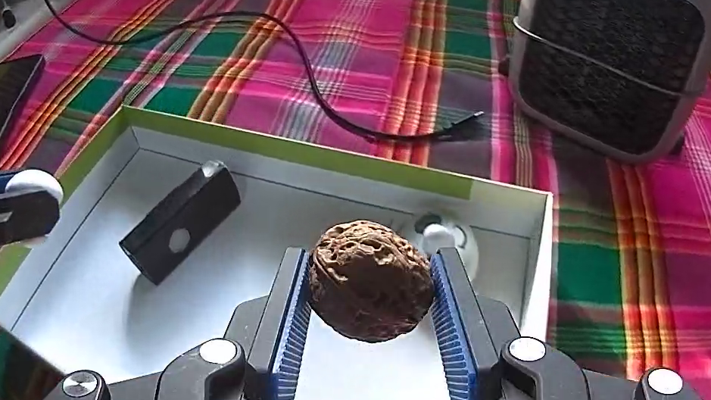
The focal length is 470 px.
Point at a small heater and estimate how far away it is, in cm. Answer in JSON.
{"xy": [615, 37], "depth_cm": 21.5}
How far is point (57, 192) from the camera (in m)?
0.16
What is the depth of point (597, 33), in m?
0.22
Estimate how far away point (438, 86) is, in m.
0.31
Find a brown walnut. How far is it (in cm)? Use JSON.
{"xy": [372, 287], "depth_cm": 10.1}
